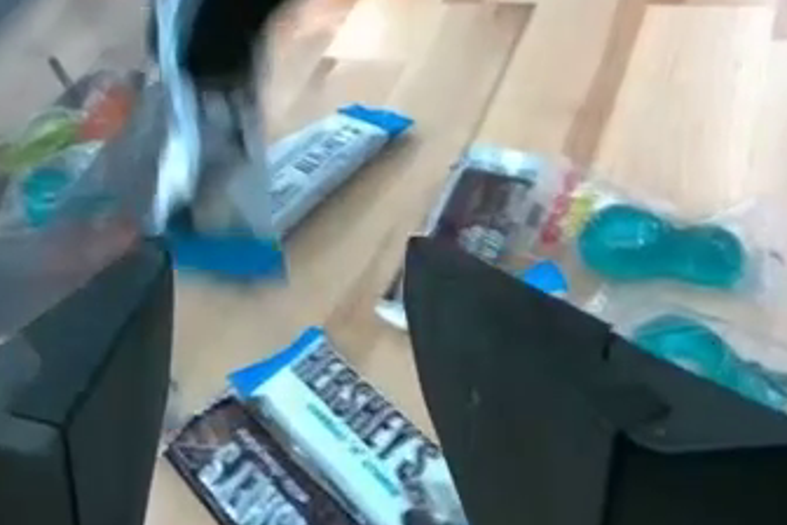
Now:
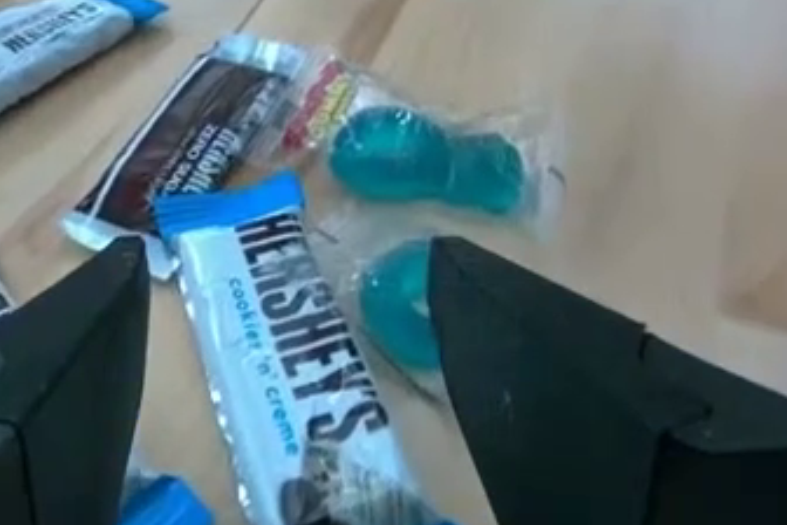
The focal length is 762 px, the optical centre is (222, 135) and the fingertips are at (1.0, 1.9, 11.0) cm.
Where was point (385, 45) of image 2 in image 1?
[603, 144]
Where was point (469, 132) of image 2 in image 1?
[693, 223]
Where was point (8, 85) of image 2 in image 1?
[307, 200]
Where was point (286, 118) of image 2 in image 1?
[539, 218]
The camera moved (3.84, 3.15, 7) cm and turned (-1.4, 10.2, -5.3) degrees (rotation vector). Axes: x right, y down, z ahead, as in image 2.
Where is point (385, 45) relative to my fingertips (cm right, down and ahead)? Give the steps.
Same point in image 1: (603, 144)
Lens distortion: small
Without the rotation = (603, 144) rotated by (1.4, -10.2, 5.3) degrees = (444, 152)
Parallax in y = 152 - 45 = 107 px
Pixels from centre = 152 - 135 = 17 px
Depth = (focal length · move down - pixels from centre · move ahead) / parallax = (762 · 3.15 - 17 · 7) / 107 = (2400.3 - 119) / 107 = 2281.3 / 107 = 21.3 cm
Right of the camera = (x - centre x) · depth / focal length = (385 - 222) · 21.3 / 762 = 4.6 cm
Down from the camera = (y - centre y) · depth / focal length = (45 - 135) · 21.3 / 762 = -2.5 cm
From the fingertips = (right, down, depth) - fingertips = (4.6, -2.5, 21.3) - (1.0, 1.9, 11.0) = (3.6, -4.4, 10.3) cm
Between the fingers? no
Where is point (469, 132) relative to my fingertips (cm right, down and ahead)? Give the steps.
Same point in image 1: (693, 223)
Lens distortion: small
Without the rotation = (693, 223) rotated by (1.4, -10.2, 5.3) degrees = (513, 231)
Parallax in y = 231 - 132 = 99 px
Pixels from centre = 231 - 135 = 96 px
Depth = (focal length · move down - pixels from centre · move ahead) / parallax = (762 · 3.15 - 96 · 7) / 99 = (2400.3 - 672) / 99 = 1728.3 / 99 = 17.5 cm
Right of the camera = (x - centre x) · depth / focal length = (469 - 222) · 17.5 / 762 = 5.7 cm
Down from the camera = (y - centre y) · depth / focal length = (132 - 135) · 17.5 / 762 = -0.1 cm
From the fingertips = (right, down, depth) - fingertips = (5.7, -0.1, 17.5) - (1.0, 1.9, 11.0) = (4.7, -2.0, 6.5) cm
Between the fingers? no
